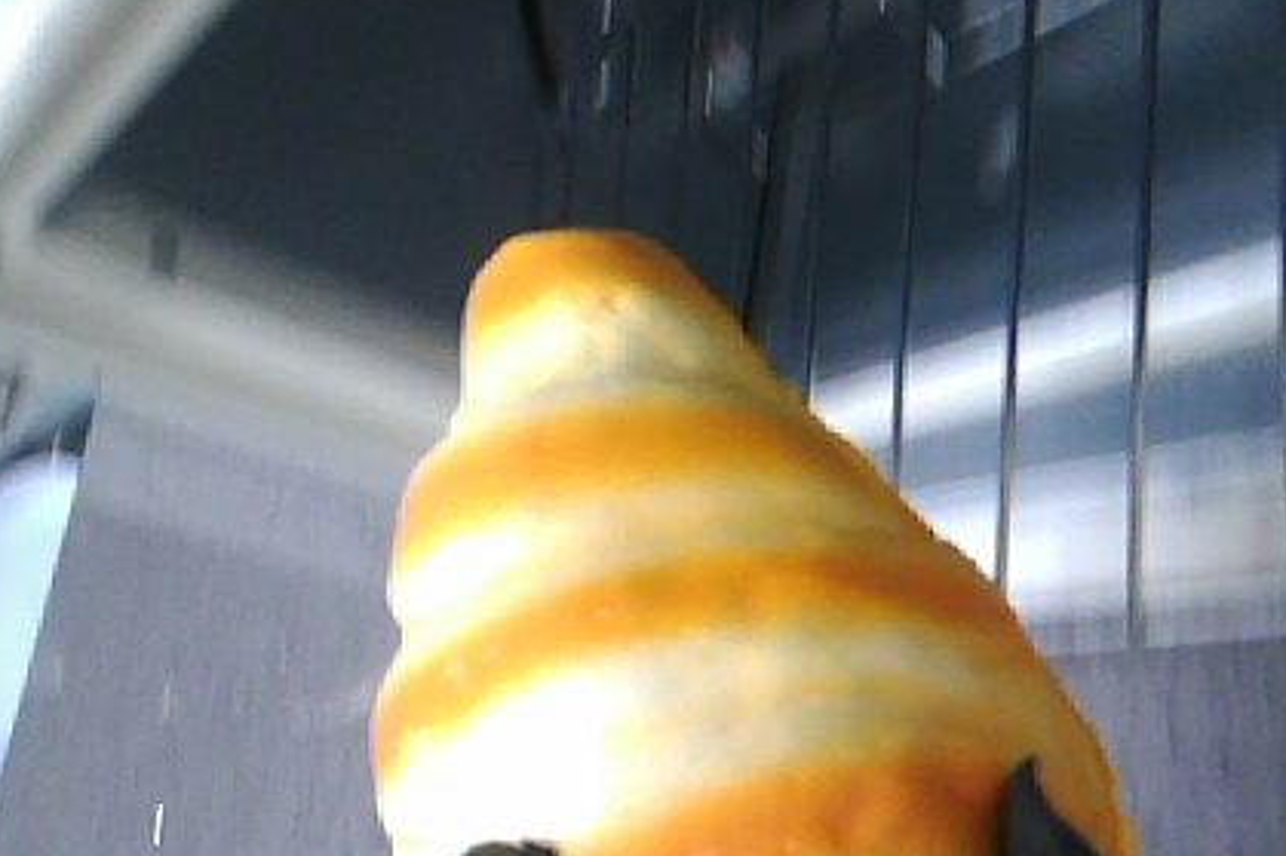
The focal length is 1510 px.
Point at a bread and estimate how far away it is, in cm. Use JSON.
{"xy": [701, 664], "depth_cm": 10.8}
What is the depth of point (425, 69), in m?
0.322
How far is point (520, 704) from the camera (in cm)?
10.9
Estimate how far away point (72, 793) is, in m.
0.798
